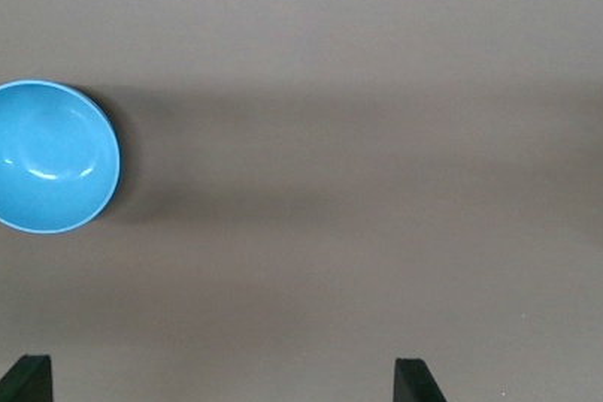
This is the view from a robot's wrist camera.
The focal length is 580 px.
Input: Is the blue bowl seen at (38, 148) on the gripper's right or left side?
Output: left
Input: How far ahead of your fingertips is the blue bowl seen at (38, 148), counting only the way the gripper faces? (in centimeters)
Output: 37.6
